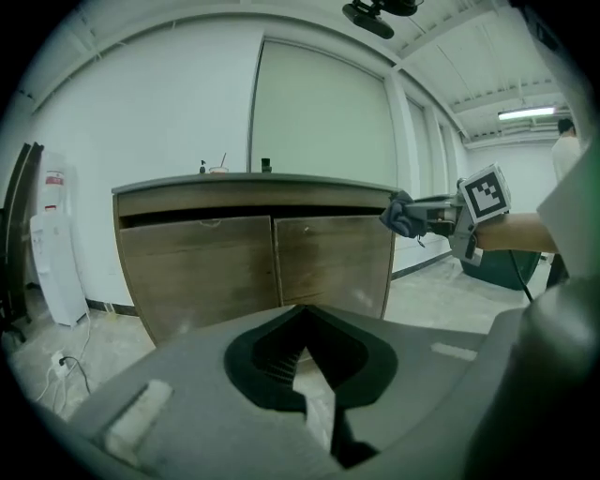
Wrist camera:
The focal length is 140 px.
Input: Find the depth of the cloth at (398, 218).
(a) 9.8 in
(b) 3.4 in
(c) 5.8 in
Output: (a)
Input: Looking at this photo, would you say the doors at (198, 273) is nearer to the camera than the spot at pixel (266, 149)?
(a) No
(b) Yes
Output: (b)
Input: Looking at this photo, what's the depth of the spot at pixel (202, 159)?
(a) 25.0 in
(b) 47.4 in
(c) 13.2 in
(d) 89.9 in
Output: (a)
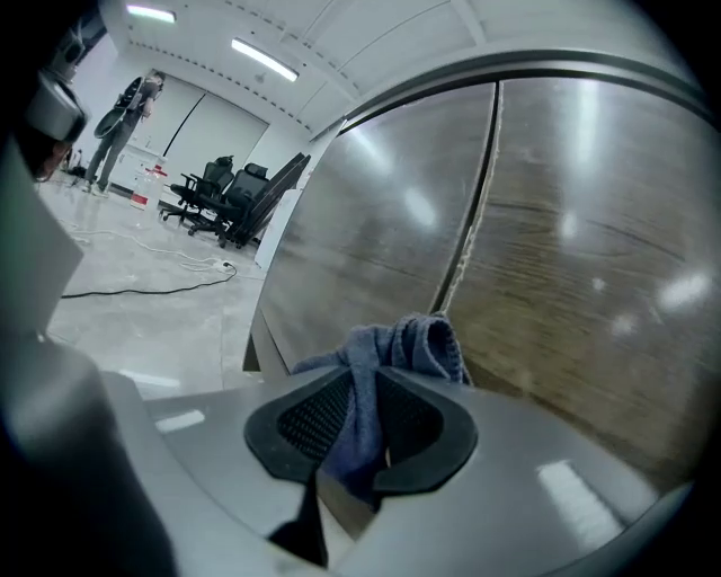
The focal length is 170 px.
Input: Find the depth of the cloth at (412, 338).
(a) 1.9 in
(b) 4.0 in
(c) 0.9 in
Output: (b)
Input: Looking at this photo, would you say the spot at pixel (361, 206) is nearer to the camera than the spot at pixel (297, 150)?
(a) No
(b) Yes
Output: (b)
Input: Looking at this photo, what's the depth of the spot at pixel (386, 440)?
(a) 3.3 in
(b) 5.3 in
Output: (a)
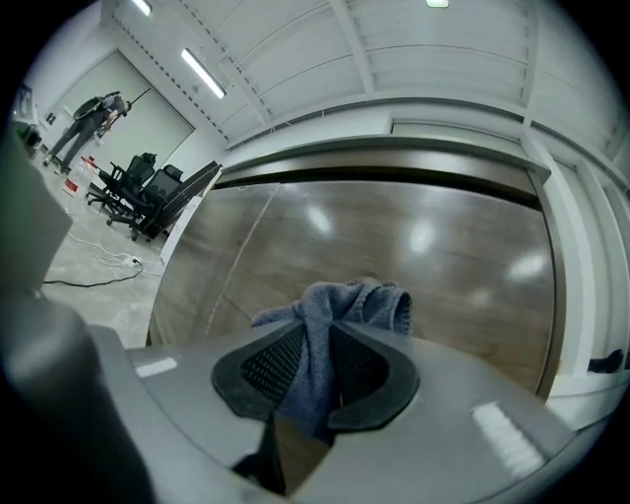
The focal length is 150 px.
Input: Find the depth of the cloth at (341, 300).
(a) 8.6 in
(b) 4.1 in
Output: (b)
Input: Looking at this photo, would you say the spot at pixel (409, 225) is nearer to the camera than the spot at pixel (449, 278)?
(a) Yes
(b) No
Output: (b)
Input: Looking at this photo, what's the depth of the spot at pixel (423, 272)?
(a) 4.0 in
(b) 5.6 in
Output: (a)
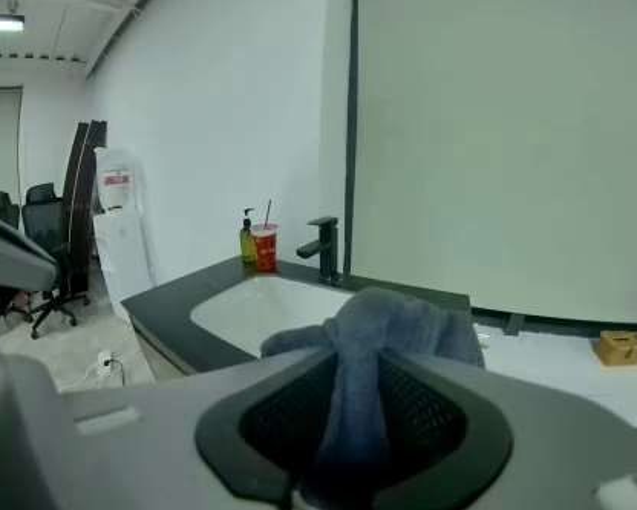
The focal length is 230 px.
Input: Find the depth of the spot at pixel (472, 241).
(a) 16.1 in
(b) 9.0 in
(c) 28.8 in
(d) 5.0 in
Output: (c)
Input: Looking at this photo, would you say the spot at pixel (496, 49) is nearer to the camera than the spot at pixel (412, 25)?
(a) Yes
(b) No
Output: (a)
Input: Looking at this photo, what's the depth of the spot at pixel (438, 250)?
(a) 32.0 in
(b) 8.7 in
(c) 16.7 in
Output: (a)
